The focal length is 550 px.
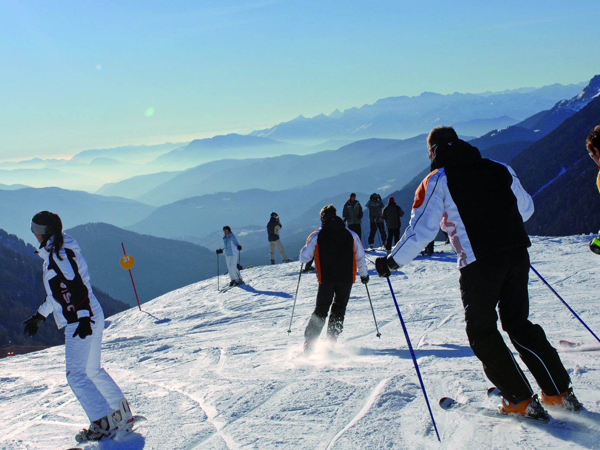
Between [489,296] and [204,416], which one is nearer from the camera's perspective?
[489,296]

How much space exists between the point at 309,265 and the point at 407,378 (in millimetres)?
2748

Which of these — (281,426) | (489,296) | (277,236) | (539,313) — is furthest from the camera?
(277,236)

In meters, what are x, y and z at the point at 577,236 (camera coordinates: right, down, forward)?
(8.38, 0.37, 17.04)

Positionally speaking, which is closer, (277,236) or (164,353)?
(164,353)

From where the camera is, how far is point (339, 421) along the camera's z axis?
4.39 metres

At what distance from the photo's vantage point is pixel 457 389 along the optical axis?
4.86 meters

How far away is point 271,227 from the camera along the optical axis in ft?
65.9

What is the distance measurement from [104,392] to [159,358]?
4418 mm

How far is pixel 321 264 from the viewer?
7323 millimetres

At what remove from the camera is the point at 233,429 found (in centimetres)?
454

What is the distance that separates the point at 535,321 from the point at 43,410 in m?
6.43

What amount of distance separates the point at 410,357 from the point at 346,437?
2.64 metres

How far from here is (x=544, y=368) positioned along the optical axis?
12.7 ft

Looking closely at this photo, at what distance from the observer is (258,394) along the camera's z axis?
546cm

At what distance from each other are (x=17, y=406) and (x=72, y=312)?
9.67ft

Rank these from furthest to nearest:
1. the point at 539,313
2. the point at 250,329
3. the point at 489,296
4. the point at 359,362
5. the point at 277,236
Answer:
the point at 277,236 > the point at 250,329 > the point at 539,313 > the point at 359,362 > the point at 489,296

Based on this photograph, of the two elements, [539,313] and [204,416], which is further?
[539,313]

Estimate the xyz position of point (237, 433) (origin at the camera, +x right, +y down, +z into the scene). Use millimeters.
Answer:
(-507, 1693, 4421)

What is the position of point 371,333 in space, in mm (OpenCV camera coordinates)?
(1087, 1680, 8514)

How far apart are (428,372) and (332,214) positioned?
2.52 metres

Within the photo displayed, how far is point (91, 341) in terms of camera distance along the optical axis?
4.56 m

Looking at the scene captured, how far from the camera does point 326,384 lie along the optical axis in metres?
5.50
